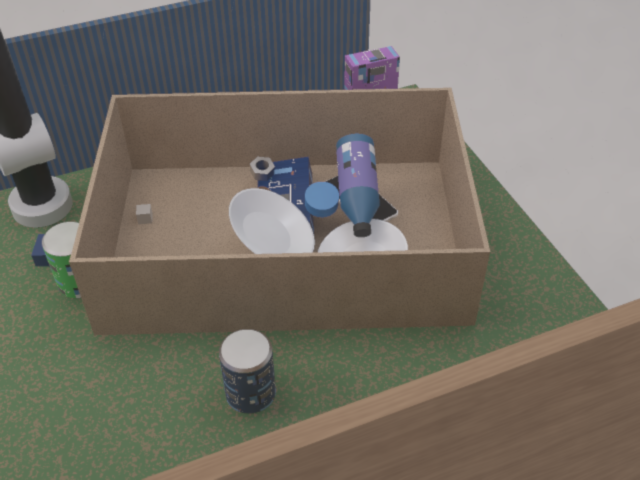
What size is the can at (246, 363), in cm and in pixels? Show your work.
Actual span: about 12.4 cm
Edges: (244, 330), (250, 413)
Apparent span = sqrt((250 - 244)^2 + (413 - 330)^2) = 83 px
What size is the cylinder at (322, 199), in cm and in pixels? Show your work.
Actual span: about 5.6 cm
Edges: (305, 199), (338, 199)
Apparent span = 338 - 305 = 33 px
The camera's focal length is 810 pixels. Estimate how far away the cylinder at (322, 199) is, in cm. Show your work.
Depth = focal length * actual span / apparent span = 810 * 5.6 / 33 = 137.5 cm
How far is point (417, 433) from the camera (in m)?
0.645
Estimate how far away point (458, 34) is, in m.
3.287
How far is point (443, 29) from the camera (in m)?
3.314
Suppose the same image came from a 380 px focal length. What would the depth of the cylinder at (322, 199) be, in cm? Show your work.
Depth = focal length * actual span / apparent span = 380 * 5.6 / 33 = 64.5 cm
